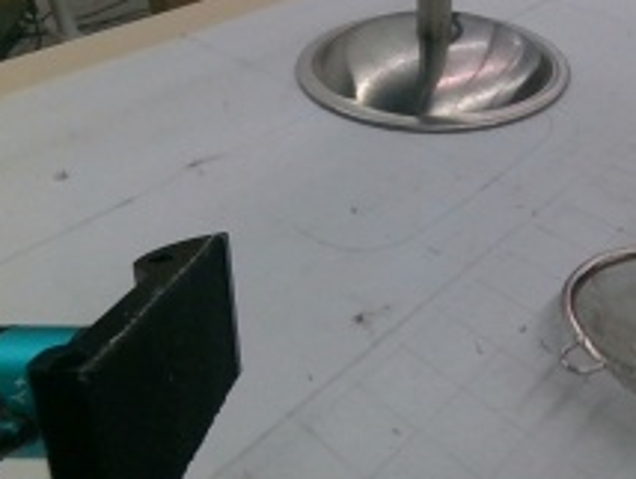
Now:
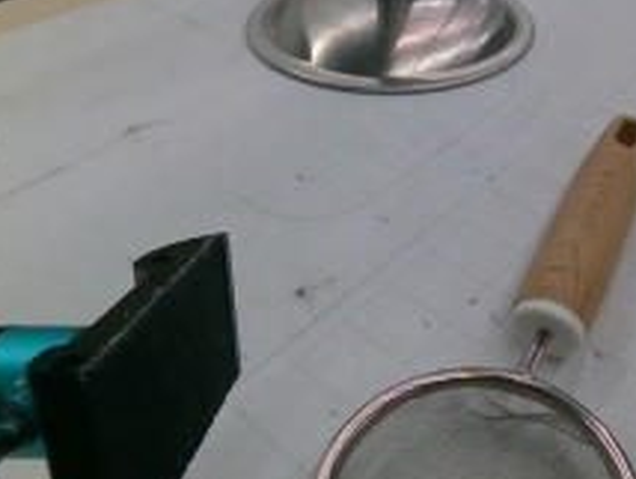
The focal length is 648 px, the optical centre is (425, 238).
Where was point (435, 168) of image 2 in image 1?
[481, 202]
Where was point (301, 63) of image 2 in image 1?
[349, 102]
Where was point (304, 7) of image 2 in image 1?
[350, 49]
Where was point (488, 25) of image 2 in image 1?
[524, 67]
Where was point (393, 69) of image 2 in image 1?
[436, 109]
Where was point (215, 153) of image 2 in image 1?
[273, 186]
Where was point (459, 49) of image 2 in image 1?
[497, 89]
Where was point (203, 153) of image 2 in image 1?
[262, 186]
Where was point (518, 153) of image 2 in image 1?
[559, 189]
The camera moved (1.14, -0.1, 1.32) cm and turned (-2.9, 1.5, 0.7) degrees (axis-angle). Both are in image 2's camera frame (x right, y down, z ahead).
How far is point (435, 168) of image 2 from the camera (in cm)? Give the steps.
Same point in image 1: (481, 202)
Lens distortion: small
Without the rotation = (481, 202) rotated by (2.9, -1.5, -0.7) degrees = (463, 168)
Disparity in x = 463 - 435 = 28 px
Pixels from centre = 463 - 425 = 38 px
Depth = (focal length × move right - pixels from centre × move ahead) / disparity = (648 × 1.14 - 38 × 1.32) / 28 = (738.72 - 50.16) / 28 = 688.56 / 28 = 24.6 cm
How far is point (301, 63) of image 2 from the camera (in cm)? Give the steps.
Same point in image 1: (349, 102)
Lens distortion: small
Without the rotation = (349, 102) rotated by (2.9, -1.5, -0.7) degrees = (329, 68)
Disparity in x = 329 - 301 = 28 px
Pixels from centre = 329 - 425 = -96 px
Depth = (focal length × move right - pixels from centre × move ahead) / disparity = (648 × 1.14 - (-96) × 1.32) / 28 = (738.72 - (-126.72)) / 28 = 865.44 / 28 = 30.9 cm
